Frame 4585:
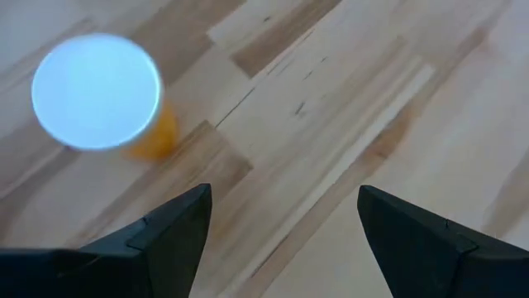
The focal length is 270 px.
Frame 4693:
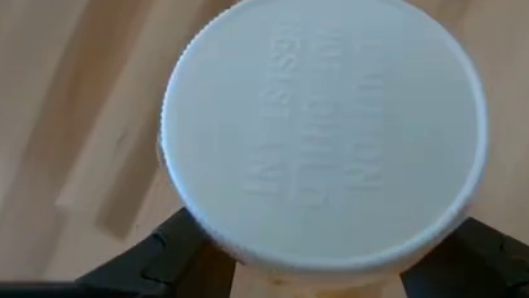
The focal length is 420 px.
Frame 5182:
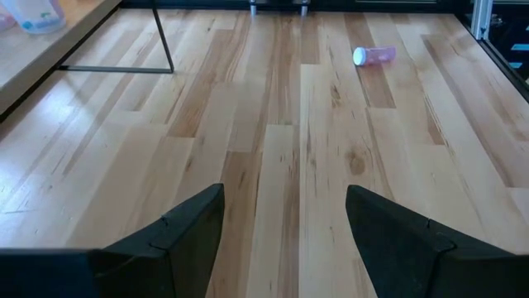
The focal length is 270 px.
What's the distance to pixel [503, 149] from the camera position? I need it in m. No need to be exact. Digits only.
0.32
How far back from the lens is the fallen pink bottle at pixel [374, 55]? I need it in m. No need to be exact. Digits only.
0.43
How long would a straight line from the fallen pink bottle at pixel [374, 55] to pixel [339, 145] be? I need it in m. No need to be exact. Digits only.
0.19
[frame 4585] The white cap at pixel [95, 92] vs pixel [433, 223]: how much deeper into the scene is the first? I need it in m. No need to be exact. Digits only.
0.03
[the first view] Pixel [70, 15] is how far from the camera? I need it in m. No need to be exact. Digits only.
0.17
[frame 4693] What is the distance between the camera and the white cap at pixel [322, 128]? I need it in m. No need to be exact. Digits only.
0.06
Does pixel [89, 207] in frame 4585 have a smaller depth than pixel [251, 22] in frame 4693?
no
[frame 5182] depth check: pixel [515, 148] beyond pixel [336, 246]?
yes
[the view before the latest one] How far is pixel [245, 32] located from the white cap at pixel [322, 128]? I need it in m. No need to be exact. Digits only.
0.02
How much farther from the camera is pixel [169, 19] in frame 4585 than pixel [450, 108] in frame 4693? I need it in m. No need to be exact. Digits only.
0.12
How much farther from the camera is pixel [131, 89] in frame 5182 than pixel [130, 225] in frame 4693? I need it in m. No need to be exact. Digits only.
0.22
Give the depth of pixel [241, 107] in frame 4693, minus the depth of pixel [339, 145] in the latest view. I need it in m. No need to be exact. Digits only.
-0.26
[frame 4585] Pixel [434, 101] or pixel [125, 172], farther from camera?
pixel [434, 101]
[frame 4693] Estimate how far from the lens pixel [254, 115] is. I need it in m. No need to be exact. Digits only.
0.06
